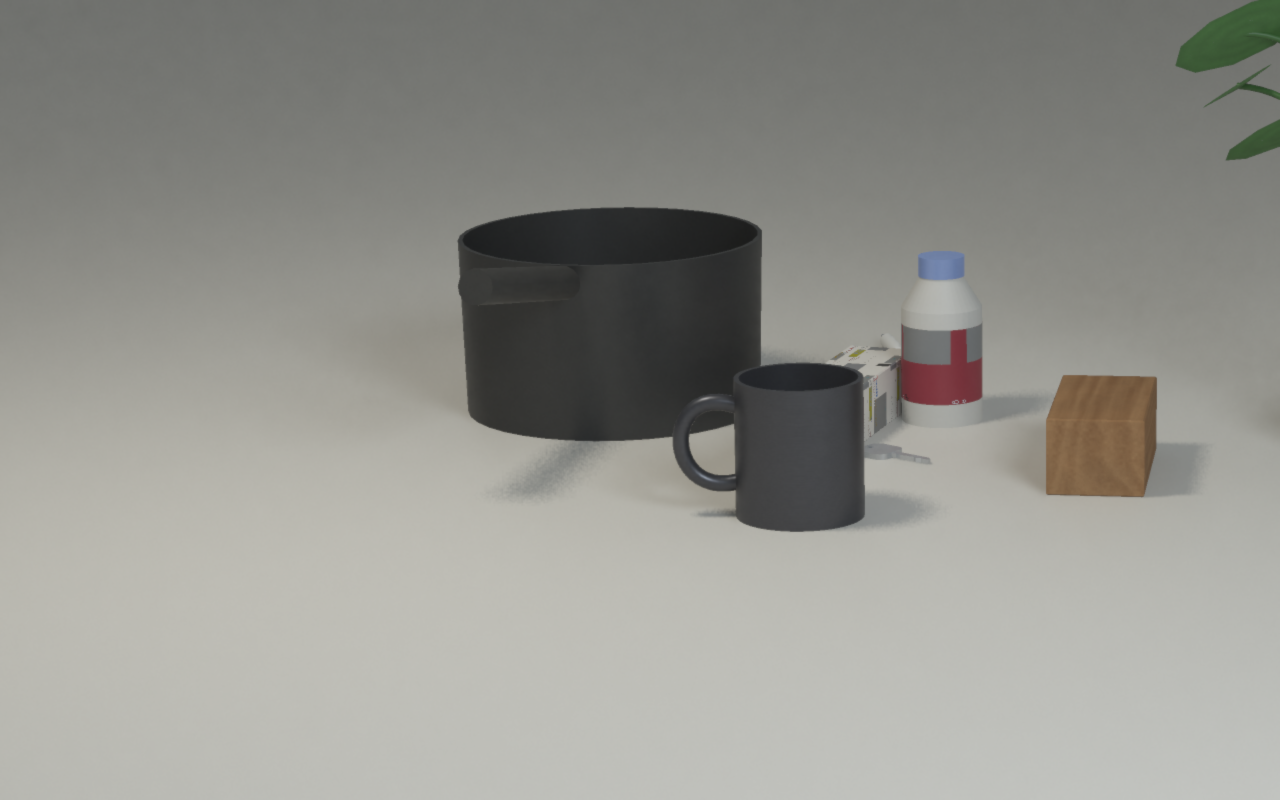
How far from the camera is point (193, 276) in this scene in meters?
3.095

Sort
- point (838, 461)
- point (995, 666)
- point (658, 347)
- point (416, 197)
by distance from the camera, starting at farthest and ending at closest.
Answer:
point (416, 197), point (658, 347), point (838, 461), point (995, 666)

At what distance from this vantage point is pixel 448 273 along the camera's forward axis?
3.083 metres

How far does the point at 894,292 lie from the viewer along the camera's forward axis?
9.756 feet

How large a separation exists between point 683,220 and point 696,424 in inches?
7.62

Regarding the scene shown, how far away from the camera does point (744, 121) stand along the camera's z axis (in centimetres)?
374.8

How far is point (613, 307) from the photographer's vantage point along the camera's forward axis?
99.38 inches

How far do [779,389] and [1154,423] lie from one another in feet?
0.827

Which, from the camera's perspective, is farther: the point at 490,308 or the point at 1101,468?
the point at 490,308

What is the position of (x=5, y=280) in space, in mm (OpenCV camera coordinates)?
(-493, -93, 3098)

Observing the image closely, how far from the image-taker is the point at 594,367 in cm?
253.5

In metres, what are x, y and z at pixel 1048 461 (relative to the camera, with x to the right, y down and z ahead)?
(0.245, 0.037, 2.385)

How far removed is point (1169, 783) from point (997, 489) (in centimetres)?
55.0

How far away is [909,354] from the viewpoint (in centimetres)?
256.0

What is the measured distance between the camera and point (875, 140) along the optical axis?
362.8 cm

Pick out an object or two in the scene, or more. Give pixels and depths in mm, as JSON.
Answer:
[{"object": "block", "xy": [1101, 436], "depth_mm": 2375}, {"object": "key", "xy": [890, 452], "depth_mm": 2485}]

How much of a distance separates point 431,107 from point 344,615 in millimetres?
1743

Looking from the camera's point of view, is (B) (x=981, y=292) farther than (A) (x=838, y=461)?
Yes
